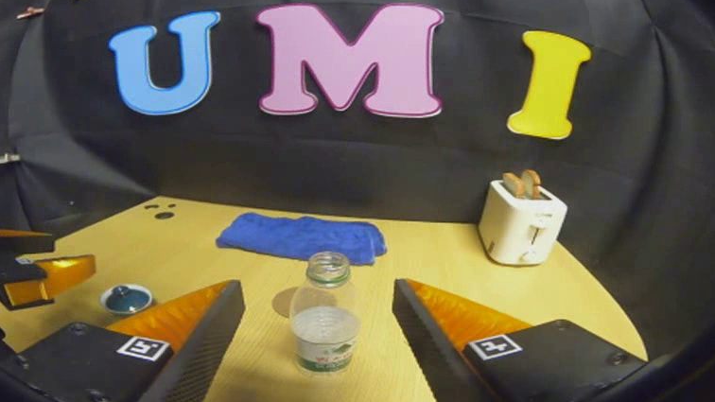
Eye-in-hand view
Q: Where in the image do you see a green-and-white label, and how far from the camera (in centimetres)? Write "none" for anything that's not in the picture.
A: column 325, row 314, 25.2 centimetres
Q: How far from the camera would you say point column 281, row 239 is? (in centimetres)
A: The camera is 64.3 centimetres from point column 281, row 239.
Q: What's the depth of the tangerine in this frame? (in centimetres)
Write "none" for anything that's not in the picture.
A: none
